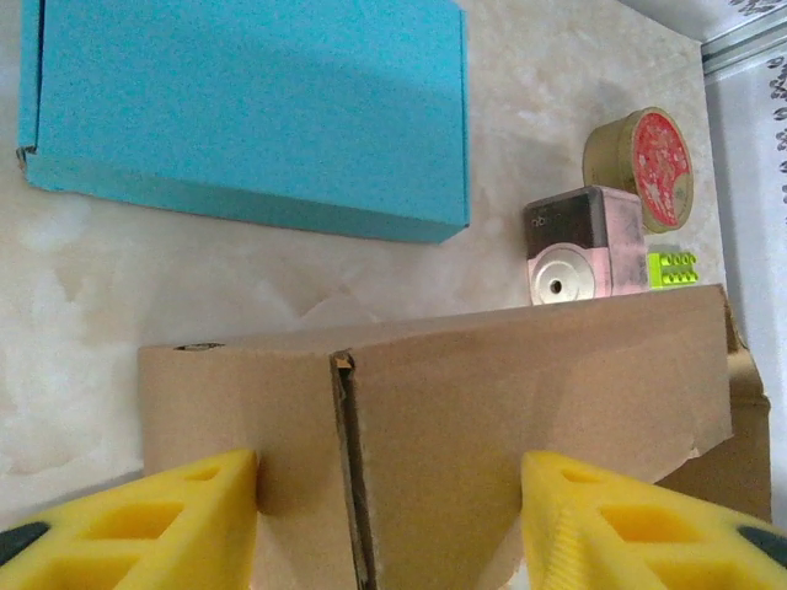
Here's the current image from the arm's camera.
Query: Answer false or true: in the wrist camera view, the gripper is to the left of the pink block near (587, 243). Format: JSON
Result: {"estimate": "true"}
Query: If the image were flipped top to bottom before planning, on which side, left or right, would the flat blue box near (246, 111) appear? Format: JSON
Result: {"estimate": "left"}
